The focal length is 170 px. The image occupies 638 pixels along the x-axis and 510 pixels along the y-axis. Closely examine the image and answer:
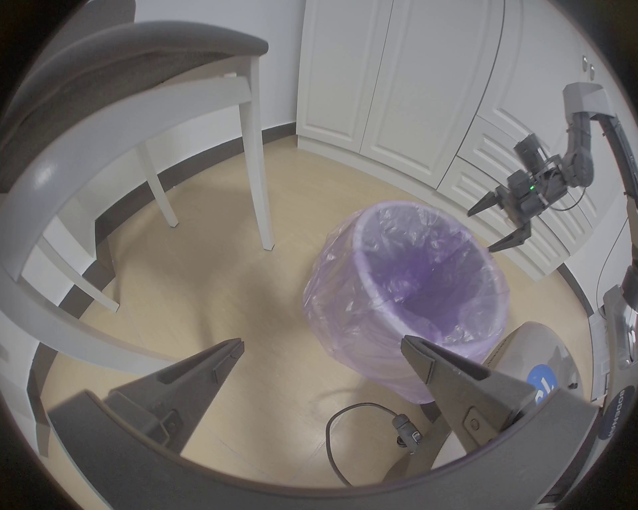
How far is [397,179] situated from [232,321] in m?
0.858

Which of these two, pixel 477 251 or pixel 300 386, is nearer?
pixel 477 251

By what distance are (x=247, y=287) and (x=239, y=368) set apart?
0.181 metres

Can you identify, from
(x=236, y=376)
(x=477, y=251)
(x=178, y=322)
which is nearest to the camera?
(x=477, y=251)

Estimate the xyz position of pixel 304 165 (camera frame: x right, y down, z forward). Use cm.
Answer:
(-6.7, -45.1, 78.9)

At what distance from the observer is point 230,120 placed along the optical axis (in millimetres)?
660

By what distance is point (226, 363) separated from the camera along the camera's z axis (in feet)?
0.251

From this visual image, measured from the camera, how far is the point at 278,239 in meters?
0.486

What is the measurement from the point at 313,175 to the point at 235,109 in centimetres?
54.7

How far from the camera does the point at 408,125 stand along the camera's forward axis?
538 mm

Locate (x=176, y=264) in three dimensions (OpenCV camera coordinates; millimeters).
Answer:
(-394, 20, 398)

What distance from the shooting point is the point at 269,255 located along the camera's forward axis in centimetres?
45.1

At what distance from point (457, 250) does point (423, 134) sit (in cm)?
59.4

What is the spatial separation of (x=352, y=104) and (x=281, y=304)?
2.764 ft

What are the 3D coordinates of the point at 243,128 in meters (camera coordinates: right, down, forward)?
(-0.118, -0.204, 0.220)

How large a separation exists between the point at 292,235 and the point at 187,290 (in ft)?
1.056

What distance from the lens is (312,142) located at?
848 millimetres

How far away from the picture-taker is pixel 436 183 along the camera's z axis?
0.625 metres

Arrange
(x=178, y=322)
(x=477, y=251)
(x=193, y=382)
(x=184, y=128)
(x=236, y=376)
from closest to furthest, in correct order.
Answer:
(x=193, y=382) → (x=477, y=251) → (x=236, y=376) → (x=178, y=322) → (x=184, y=128)

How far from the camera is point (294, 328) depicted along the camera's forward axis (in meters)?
0.347

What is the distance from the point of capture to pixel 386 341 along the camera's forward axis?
0.137 m

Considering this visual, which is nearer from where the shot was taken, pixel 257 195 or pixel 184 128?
pixel 257 195

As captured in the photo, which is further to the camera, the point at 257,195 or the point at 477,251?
the point at 257,195
